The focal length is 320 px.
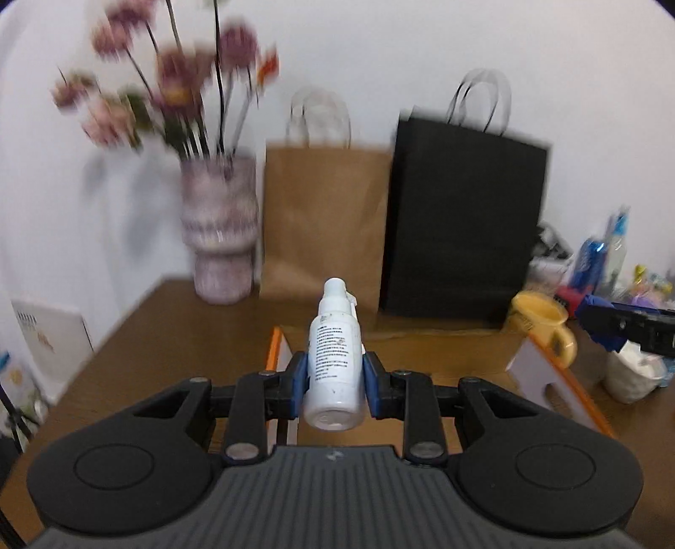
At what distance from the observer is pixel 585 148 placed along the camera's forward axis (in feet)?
1.599

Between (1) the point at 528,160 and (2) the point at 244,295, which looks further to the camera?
(2) the point at 244,295

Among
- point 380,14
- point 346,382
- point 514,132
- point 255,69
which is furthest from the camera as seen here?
point 514,132

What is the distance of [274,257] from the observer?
1.795 ft

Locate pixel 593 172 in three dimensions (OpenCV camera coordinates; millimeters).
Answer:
(589, -249, 508)

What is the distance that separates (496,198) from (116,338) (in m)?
0.629

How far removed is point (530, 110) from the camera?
0.467m

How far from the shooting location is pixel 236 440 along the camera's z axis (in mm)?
63

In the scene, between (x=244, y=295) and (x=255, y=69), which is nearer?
(x=255, y=69)

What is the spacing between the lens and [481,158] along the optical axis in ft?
1.374

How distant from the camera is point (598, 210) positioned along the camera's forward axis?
548 mm

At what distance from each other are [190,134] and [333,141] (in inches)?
9.56

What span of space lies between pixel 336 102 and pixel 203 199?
0.903 feet

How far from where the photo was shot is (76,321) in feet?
2.224

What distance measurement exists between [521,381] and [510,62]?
1.855 feet

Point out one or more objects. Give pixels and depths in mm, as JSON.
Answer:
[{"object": "flowers", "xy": [169, 85], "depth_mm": 279}, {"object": "brown paper bag", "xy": [325, 220], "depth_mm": 506}]

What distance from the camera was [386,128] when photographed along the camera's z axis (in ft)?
1.639

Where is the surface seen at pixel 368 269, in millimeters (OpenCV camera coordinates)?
(53, -20, 521)
